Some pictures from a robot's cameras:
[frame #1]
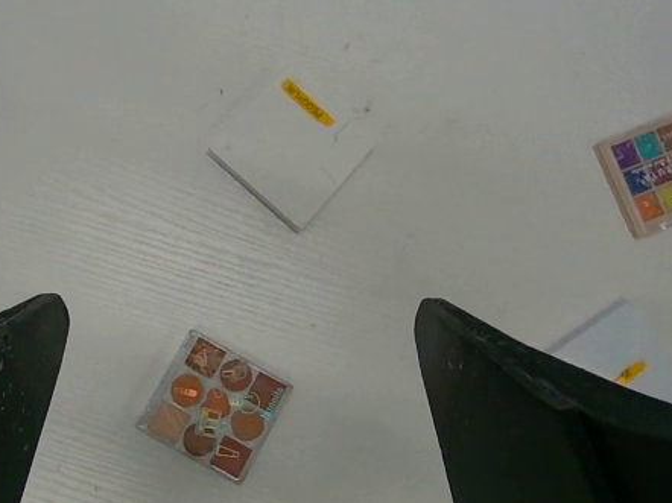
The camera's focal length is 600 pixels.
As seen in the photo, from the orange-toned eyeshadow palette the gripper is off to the right.
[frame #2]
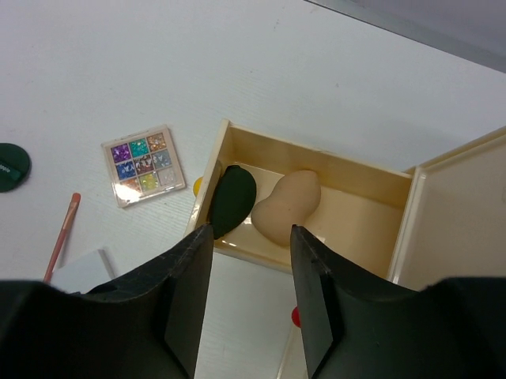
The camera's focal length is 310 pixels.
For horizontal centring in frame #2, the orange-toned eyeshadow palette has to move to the right.
